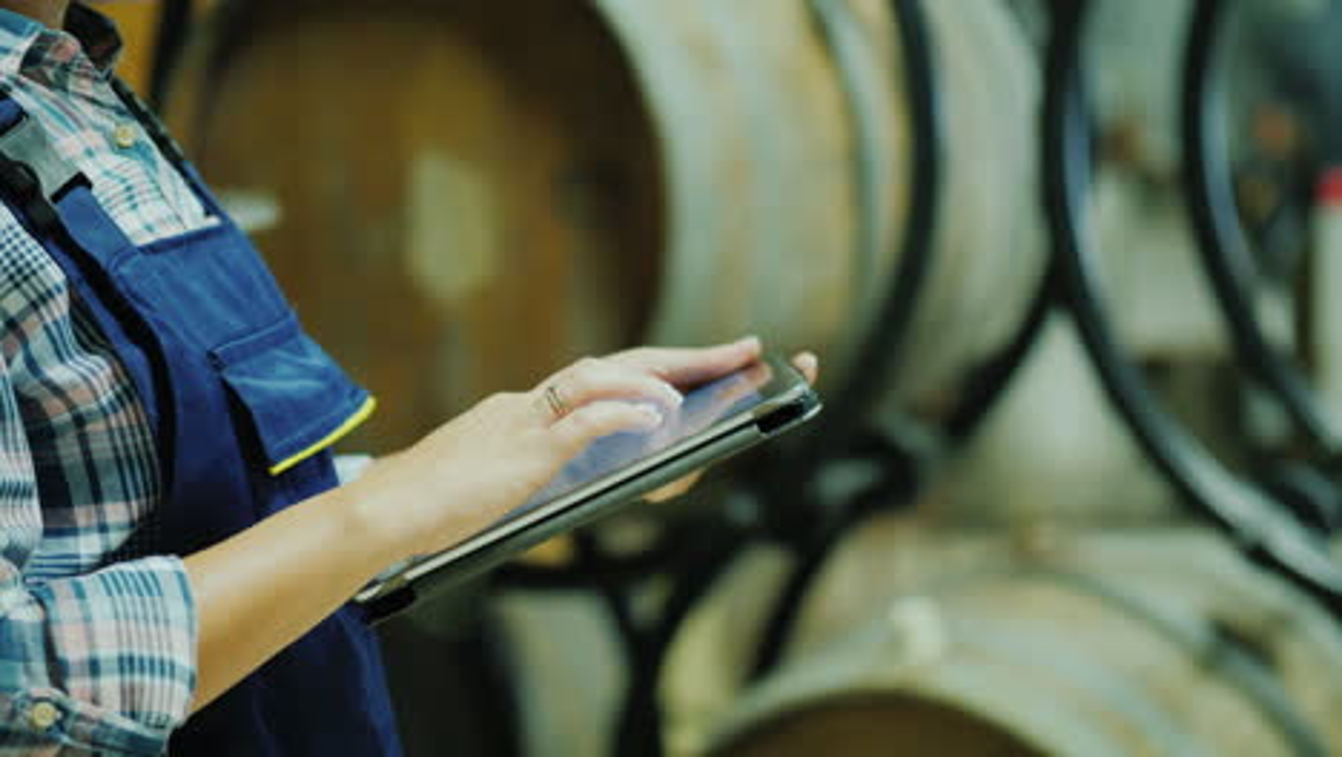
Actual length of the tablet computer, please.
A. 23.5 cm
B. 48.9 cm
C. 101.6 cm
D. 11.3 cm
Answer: A
